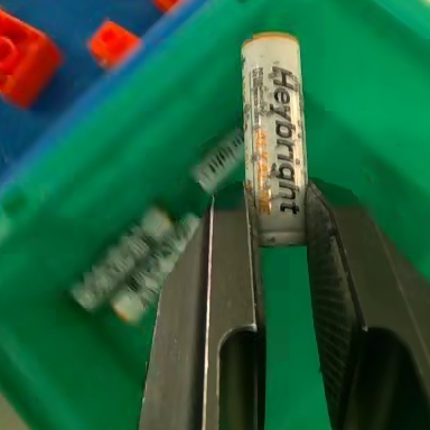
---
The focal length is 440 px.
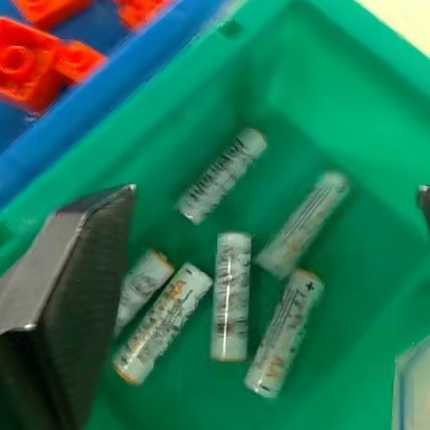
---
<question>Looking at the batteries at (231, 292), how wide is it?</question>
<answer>About 0.015 meters.</answer>
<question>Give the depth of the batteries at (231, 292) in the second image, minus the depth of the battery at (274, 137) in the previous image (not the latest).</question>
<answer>0.079 meters.</answer>
